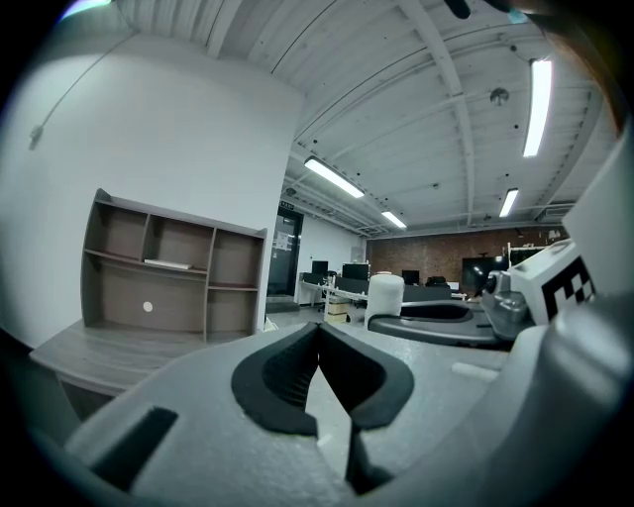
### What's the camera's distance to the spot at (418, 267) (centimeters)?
442.1 centimeters.

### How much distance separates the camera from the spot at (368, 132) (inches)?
62.2 inches.

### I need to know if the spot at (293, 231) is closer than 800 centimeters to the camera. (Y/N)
Y.

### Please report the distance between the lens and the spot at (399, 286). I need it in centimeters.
11.9 centimeters.

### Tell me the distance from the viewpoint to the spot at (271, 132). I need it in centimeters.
89.9 centimeters.

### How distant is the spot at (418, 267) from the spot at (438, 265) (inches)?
25.5 inches.

